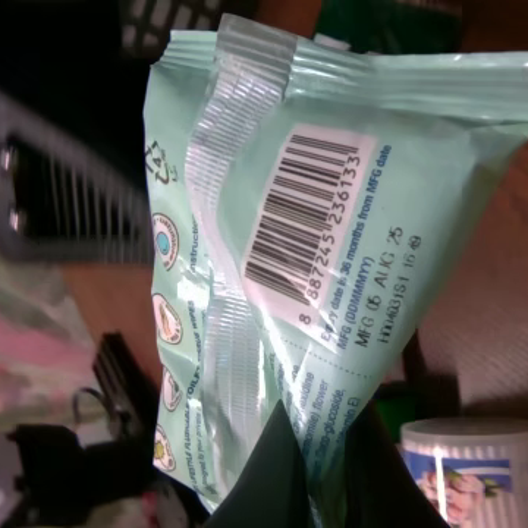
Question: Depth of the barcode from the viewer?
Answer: 77 mm.

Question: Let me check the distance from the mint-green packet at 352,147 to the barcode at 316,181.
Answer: 8 mm.

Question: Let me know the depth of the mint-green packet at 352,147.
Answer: 73 mm.

